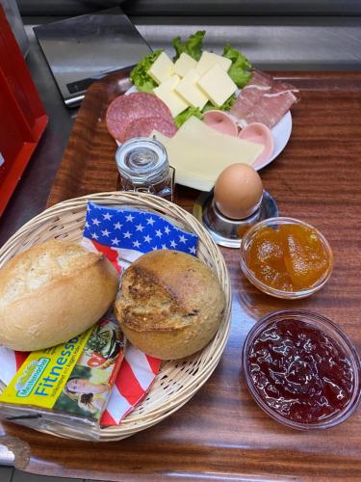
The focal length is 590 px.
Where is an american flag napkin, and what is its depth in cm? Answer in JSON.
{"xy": [133, 233], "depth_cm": 59.3}
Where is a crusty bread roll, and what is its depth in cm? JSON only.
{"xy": [169, 304], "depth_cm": 52.4}
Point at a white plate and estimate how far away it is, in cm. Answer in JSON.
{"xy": [277, 136], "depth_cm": 71.1}
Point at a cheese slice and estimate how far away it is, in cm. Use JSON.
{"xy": [205, 153], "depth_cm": 69.2}
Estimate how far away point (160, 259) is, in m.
0.545
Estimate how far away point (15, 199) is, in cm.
74.4
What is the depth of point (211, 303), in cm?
52.5
